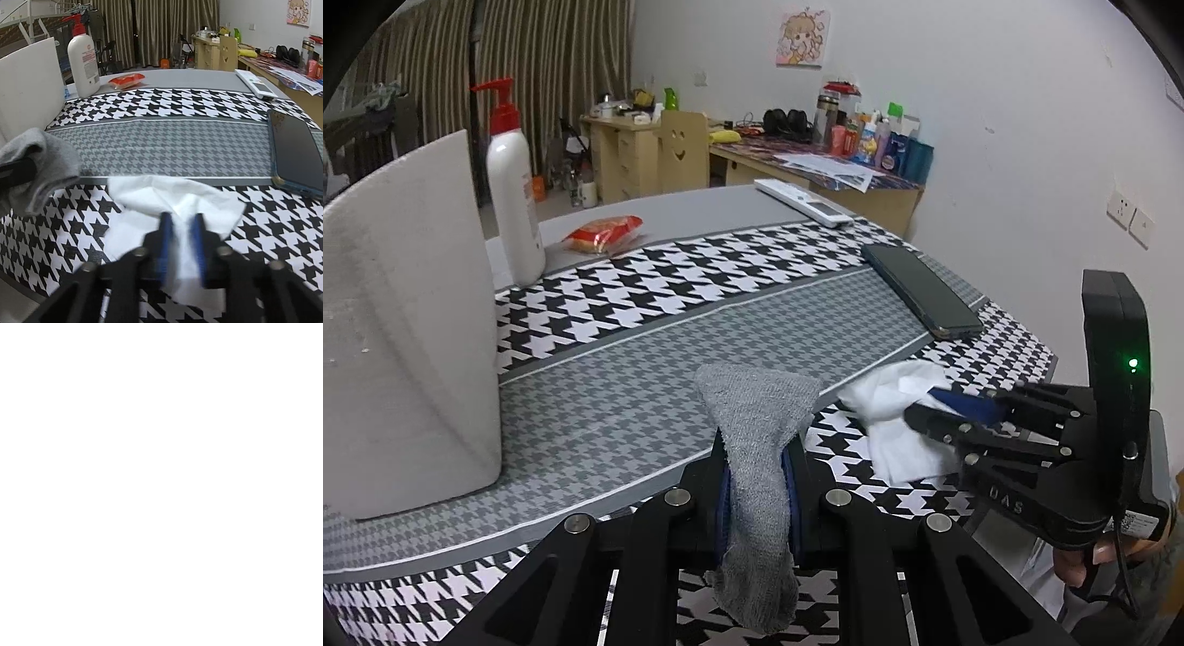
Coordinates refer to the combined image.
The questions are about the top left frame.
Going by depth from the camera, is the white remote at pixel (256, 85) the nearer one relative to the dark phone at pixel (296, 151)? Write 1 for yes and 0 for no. 0
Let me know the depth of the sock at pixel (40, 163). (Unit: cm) 11.3
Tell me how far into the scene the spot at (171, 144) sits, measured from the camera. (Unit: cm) 19.6
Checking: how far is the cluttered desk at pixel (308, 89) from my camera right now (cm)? 40.2
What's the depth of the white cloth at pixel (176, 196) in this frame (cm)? 12.7
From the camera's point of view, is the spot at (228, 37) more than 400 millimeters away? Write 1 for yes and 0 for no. 1
